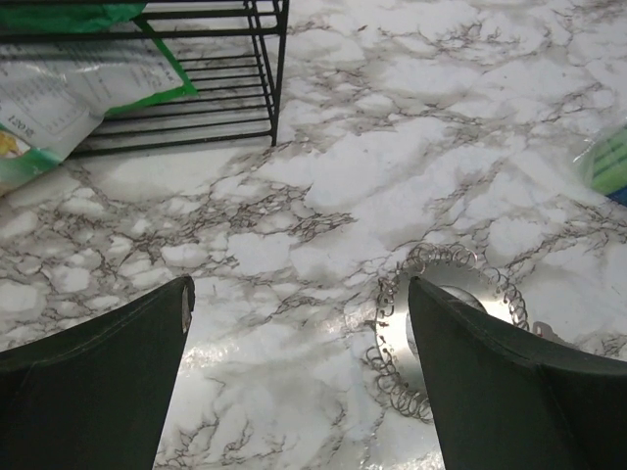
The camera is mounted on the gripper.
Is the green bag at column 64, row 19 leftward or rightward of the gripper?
Left
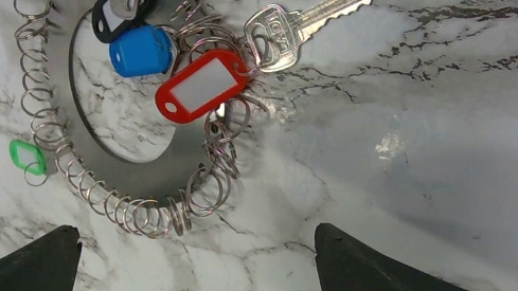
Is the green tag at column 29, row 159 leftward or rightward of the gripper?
Left
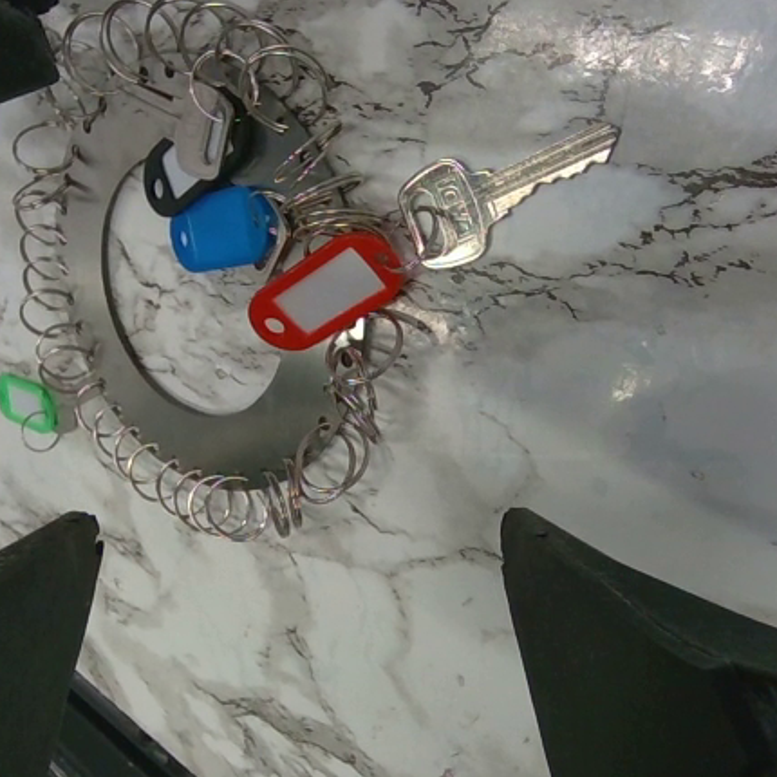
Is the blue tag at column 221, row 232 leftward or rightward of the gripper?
Left
